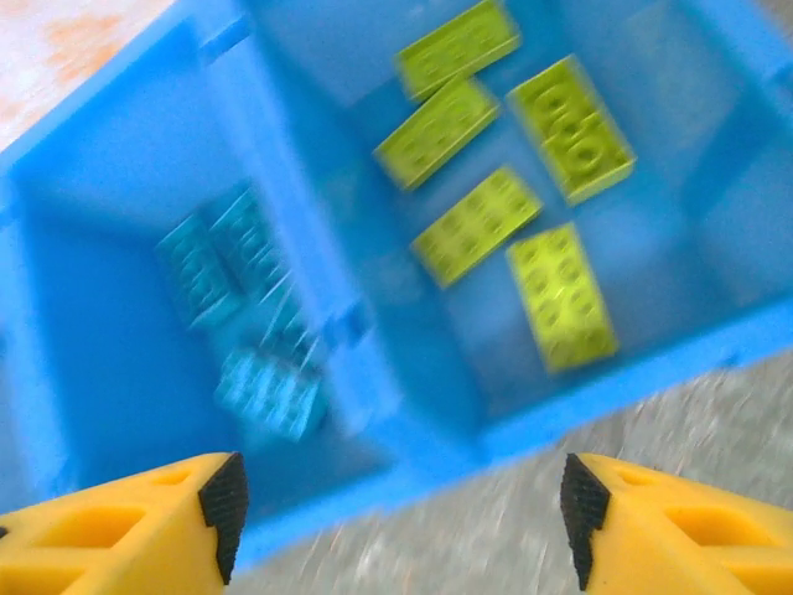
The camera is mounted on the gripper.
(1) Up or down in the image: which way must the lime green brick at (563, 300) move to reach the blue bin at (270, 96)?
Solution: up
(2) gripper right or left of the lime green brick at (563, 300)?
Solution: left
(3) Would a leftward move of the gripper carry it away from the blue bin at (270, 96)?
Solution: no
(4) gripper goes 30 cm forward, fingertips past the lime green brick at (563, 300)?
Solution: yes
